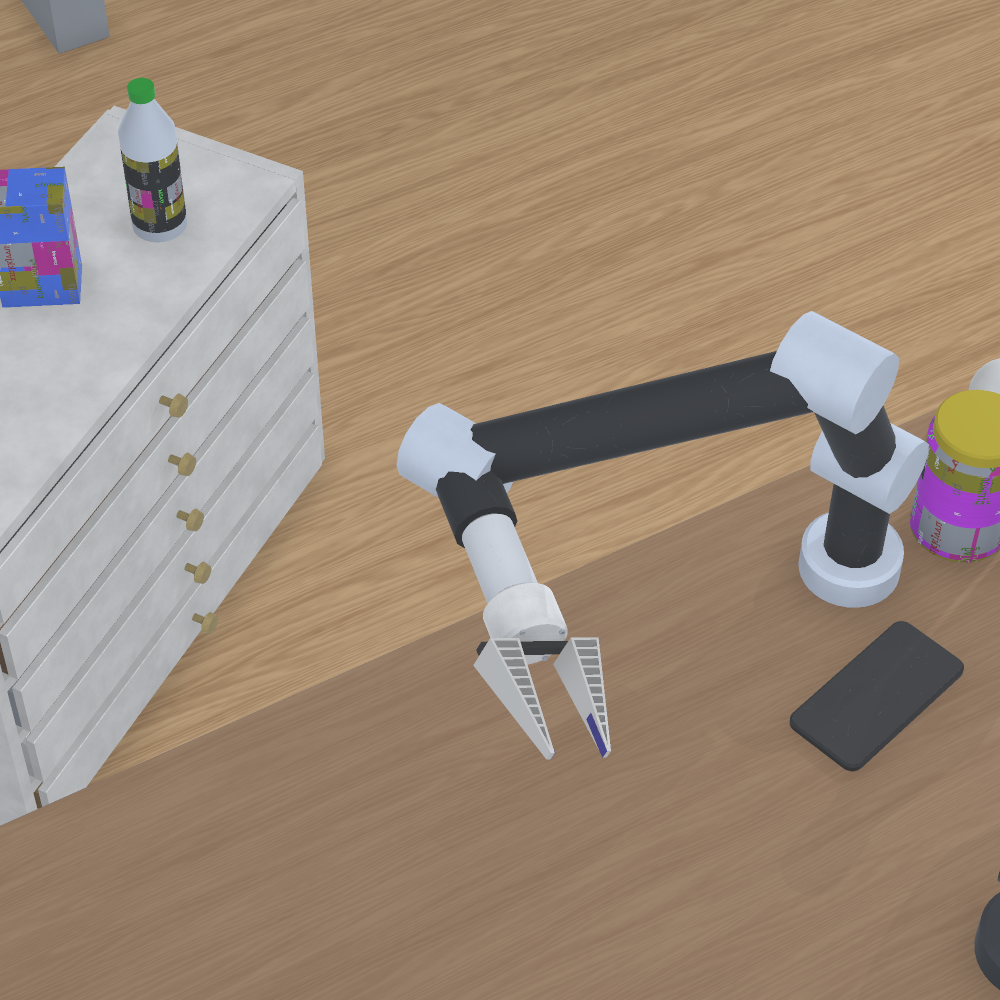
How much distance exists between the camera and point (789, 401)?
1.769 meters

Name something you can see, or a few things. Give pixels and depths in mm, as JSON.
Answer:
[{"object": "phone", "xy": [876, 695], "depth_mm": 1974}]

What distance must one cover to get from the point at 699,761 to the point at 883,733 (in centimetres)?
15.3

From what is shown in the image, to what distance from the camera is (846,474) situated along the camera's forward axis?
193.8 centimetres

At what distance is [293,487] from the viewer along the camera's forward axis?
10.390ft

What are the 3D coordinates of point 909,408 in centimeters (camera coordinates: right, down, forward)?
(57.0, -12.7, 333.2)

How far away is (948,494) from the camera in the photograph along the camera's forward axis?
2.013m

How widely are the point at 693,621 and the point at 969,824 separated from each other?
0.291 m

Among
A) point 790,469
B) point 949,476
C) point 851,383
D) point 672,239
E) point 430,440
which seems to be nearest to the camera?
point 851,383

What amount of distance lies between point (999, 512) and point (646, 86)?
1.885 m

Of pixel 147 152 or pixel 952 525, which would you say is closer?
pixel 952 525

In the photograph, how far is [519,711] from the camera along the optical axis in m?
1.728

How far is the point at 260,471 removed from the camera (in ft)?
9.991

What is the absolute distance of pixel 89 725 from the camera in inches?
112.47

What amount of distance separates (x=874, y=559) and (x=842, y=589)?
38 mm

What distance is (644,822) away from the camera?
6.242ft

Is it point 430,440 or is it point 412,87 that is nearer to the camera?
point 430,440

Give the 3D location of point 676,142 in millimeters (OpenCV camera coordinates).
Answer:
(273, -552, 3693)
